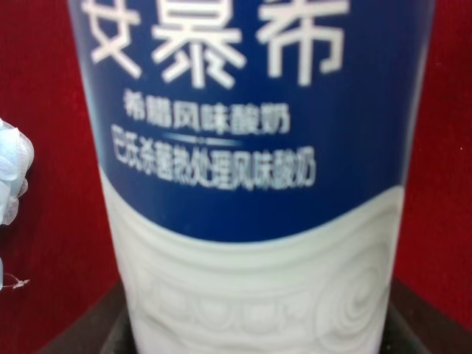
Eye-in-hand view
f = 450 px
Input: What is the forward (approach-axis) distance from the jaw tips to the red cloth located at (56, 246)?
[A] 39.5 centimetres
[B] 23.1 centimetres
Output: [B] 23.1 centimetres
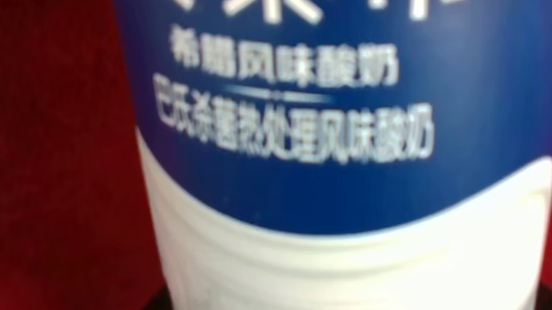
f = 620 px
Input: What is the forward (approach-axis) distance from the jaw tips to the red cloth located at (79, 268)?
[A] 4.5 centimetres
[B] 8.2 centimetres
Output: [A] 4.5 centimetres
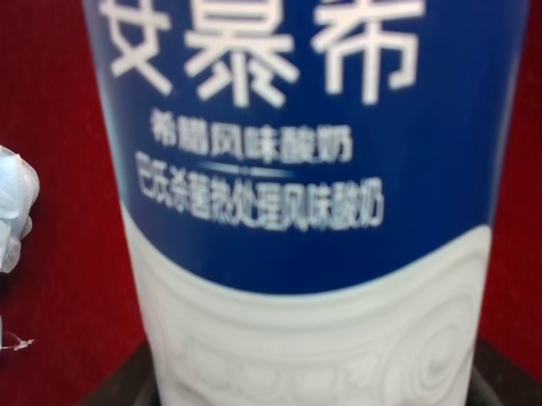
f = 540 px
Input: What is the forward (approach-axis) distance from the jaw tips to the red cloth located at (68, 298)?
[A] 14.8 centimetres
[B] 23.1 centimetres
Output: [B] 23.1 centimetres
